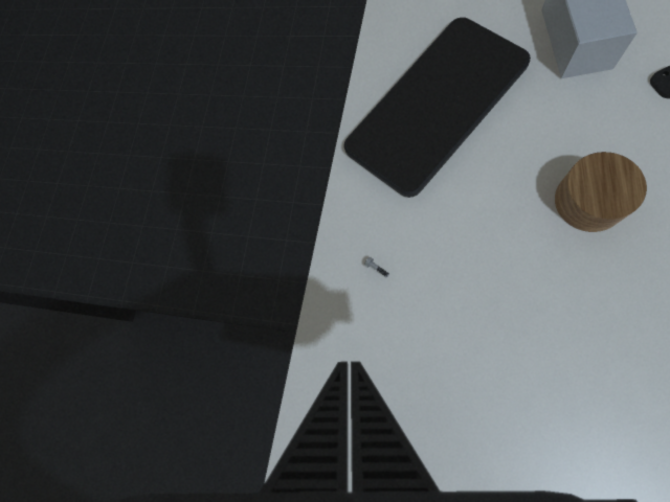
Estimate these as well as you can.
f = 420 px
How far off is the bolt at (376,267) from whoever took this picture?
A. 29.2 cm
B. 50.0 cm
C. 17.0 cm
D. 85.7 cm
A.
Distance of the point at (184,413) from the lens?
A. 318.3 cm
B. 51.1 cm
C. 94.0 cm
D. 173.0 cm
C.
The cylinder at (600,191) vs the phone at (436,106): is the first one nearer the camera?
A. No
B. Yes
B.
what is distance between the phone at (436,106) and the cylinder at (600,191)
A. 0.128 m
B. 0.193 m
A.
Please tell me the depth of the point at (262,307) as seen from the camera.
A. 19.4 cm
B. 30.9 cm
B.
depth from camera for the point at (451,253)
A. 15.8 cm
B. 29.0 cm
B.
